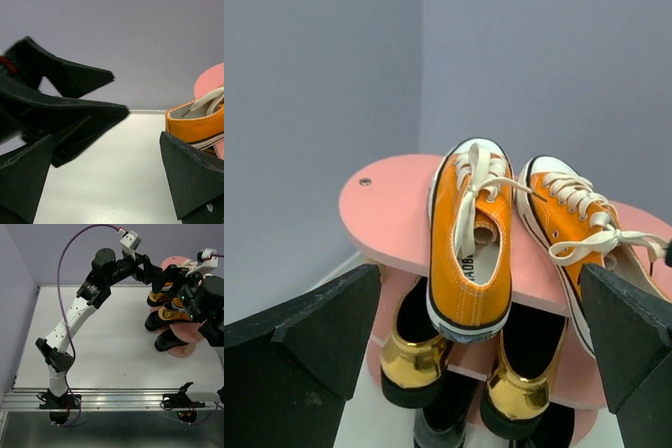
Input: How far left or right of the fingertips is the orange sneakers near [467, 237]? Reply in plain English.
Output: Something like 1.4 cm to the left.
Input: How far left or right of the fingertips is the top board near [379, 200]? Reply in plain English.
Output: Something like 11.2 cm to the left.
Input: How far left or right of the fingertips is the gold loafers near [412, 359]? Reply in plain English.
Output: Something like 7.2 cm to the left.
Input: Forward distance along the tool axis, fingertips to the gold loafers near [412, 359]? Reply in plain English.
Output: Looks like 4.1 cm.
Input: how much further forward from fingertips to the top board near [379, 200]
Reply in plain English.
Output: About 18.0 cm.
